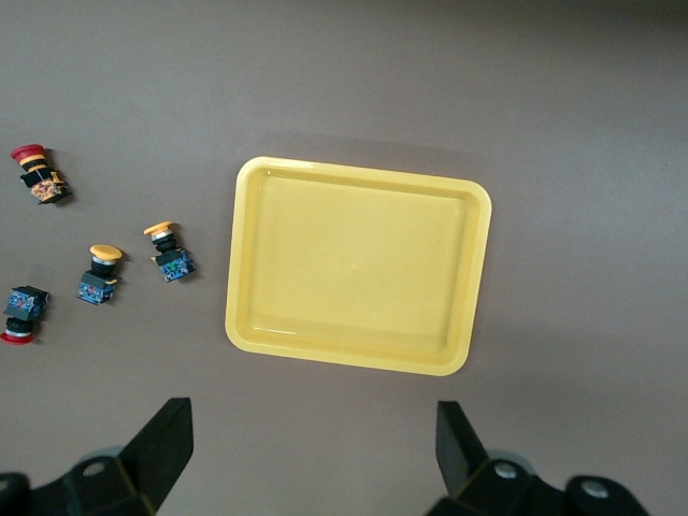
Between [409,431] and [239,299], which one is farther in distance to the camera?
[409,431]

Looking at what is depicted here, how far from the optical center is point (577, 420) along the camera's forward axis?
0.591 m

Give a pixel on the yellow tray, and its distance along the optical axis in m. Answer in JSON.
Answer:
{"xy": [359, 264], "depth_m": 0.576}

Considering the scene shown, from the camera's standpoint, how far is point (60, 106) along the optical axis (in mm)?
569

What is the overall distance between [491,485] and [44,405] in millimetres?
744

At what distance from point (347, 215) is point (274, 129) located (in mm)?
152

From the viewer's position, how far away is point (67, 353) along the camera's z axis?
2.021ft

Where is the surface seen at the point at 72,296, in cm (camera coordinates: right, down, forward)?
(-40.2, 5.4, 60.5)

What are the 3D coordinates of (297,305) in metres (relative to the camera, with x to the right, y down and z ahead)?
(-0.070, 0.065, 0.588)

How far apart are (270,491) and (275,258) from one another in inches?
14.12

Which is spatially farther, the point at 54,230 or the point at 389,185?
the point at 54,230

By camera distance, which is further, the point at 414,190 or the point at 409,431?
the point at 409,431

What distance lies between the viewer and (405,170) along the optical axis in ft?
1.832

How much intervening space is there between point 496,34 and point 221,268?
48.0 cm

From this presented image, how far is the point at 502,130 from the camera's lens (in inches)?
21.51

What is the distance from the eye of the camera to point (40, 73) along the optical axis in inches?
22.23

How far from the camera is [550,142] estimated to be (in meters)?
0.545

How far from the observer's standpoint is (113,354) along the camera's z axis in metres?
0.613
